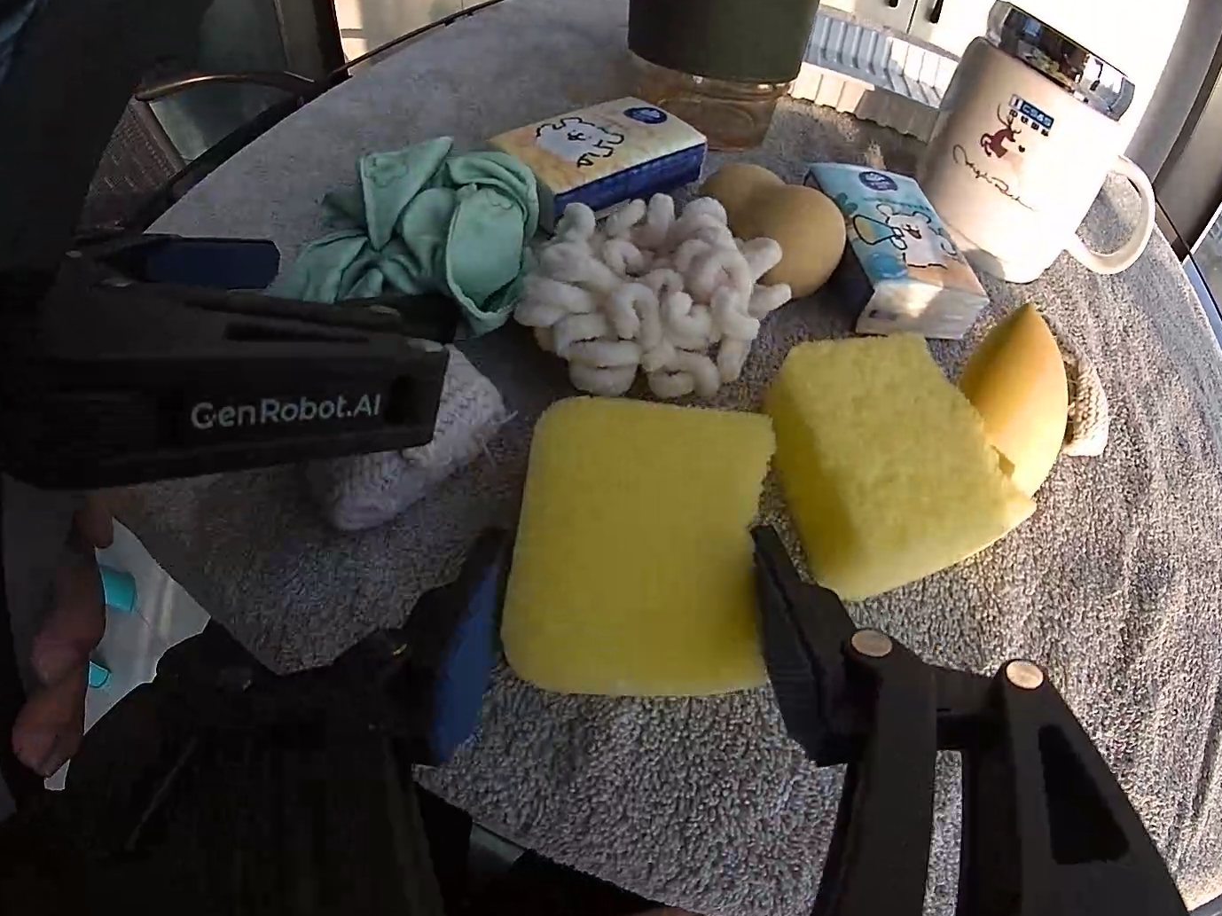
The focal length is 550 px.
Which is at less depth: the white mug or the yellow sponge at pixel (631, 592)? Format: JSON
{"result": "yellow sponge"}

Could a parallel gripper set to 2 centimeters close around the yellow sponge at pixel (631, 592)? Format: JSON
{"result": false}

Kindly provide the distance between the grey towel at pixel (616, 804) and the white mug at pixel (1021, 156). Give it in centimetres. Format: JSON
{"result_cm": 26.0}

